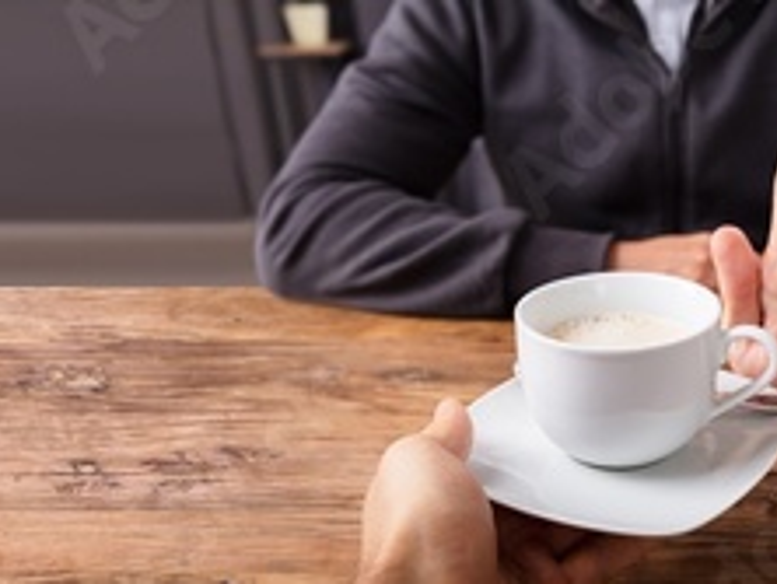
[INFO] the white saucer measured length: 5.6 in
[INFO] distance between the white saucer near 621,491 and the white coffee cup near 628,372: 2.4 in
[INFO] viewer distance to the white coffee cup: 40.2 in
